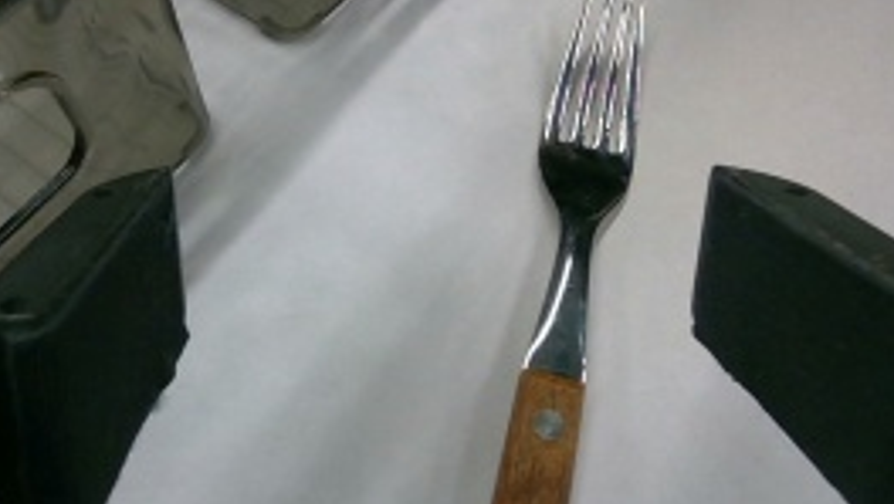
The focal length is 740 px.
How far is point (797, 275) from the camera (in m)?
0.08
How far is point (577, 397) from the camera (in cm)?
14.8
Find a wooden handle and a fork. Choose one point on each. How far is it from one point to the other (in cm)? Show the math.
Wooden handle: pixel (529, 492), depth ≈ 14.0 cm
Fork: pixel (590, 123), depth ≈ 19.7 cm
Gap across the image ≈ 7.8 cm
Depth gap = 19.7 - 14.0 = 5.7 cm
Total distance = √(gap across the image² + depth gap²) = √(7.8² + 5.7²) = 9.7 cm
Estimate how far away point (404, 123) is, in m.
0.20
